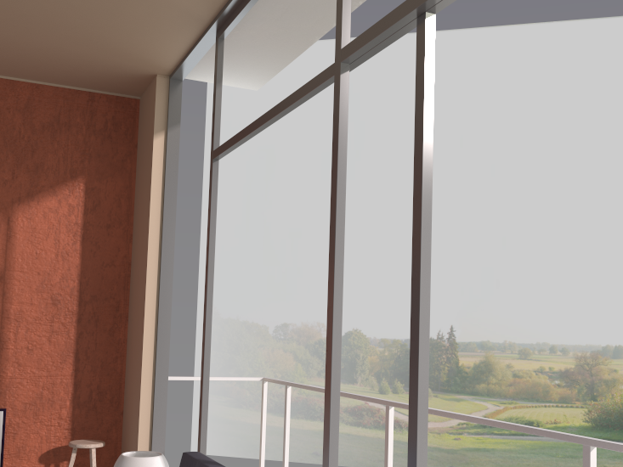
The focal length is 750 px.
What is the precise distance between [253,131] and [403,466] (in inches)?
740

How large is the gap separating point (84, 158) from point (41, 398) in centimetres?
176

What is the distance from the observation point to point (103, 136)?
5.63 m

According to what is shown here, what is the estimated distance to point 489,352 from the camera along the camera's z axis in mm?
20701

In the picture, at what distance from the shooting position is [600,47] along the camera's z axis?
2108 cm

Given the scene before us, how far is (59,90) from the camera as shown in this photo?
554cm

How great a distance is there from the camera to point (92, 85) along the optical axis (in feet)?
18.2

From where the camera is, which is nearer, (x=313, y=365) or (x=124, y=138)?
(x=124, y=138)

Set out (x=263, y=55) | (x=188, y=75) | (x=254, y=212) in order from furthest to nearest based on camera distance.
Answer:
1. (x=254, y=212)
2. (x=188, y=75)
3. (x=263, y=55)

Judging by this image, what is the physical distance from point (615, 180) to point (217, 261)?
1167 centimetres

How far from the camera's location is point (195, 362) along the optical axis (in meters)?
23.0

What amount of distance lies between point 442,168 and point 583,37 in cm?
520

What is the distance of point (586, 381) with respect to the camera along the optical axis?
1993 cm

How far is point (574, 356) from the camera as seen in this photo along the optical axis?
2012 cm

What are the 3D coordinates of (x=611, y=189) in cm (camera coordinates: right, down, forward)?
(807, -117, 2047)

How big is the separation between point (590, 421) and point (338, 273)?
63.1 ft

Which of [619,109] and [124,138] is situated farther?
[619,109]

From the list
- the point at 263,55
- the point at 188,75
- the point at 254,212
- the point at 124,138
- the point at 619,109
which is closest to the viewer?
the point at 263,55

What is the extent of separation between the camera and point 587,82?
69.0 ft

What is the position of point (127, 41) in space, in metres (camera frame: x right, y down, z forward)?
(-1.13, -1.18, 4.67)

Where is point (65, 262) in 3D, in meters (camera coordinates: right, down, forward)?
(-1.78, 0.21, 5.41)

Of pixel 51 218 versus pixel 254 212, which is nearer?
pixel 51 218

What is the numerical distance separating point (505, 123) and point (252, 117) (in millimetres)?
7619
